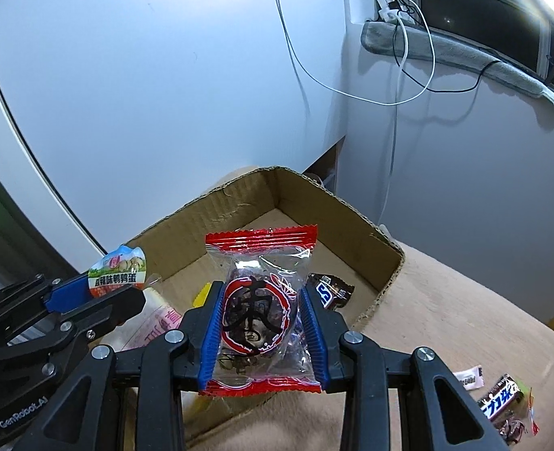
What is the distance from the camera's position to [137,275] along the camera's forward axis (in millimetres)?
119

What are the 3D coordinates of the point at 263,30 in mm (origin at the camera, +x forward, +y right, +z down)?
(280, -14, -284)

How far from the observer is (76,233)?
0.666ft

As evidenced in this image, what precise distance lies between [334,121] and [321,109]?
0.273ft

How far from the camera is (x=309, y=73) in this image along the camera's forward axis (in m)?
0.406

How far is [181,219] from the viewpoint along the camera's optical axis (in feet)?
0.726

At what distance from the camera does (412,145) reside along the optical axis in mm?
531

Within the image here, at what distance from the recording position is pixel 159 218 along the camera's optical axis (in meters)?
0.299

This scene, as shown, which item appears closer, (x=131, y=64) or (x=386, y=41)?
(x=131, y=64)

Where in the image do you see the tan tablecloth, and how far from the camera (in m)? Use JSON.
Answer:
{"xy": [441, 303], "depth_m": 0.192}

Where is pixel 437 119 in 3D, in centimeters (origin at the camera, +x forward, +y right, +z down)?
(44.0, 36.9, -23.8)

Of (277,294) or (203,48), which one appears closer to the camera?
(277,294)

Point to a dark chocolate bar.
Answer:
[502, 396]

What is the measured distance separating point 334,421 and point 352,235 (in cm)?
15.4

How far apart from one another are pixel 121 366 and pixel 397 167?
0.684 metres

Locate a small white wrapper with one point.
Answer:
(469, 377)

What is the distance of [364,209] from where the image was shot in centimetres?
76.9

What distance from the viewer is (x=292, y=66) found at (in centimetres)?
36.4

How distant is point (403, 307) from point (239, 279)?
0.169 meters

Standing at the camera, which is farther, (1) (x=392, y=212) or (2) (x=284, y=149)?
(1) (x=392, y=212)
